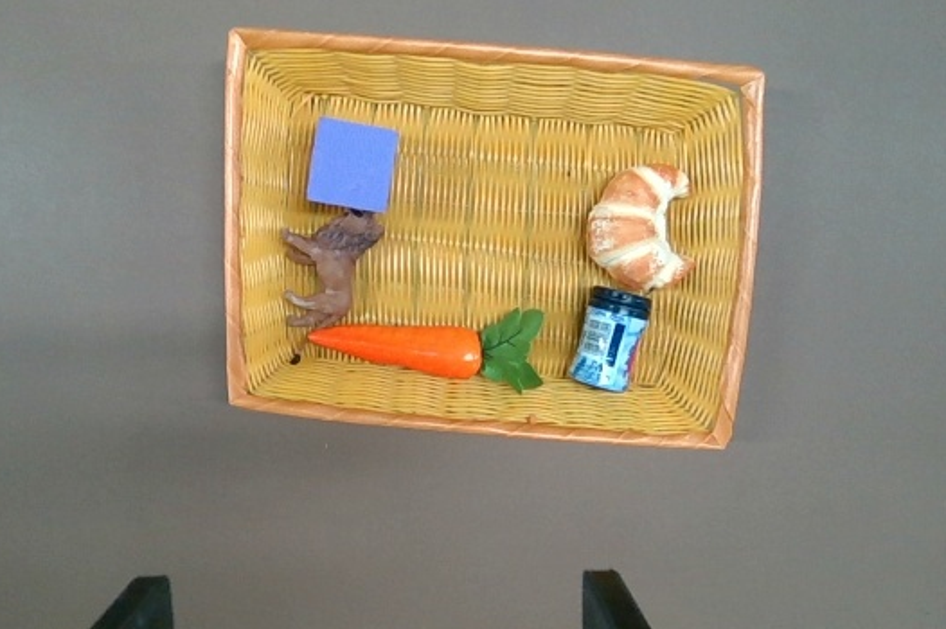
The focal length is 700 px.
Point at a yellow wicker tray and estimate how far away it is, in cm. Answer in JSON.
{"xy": [513, 133], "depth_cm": 56.5}
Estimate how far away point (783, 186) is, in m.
0.570
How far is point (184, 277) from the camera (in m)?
0.587
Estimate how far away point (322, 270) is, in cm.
55.3
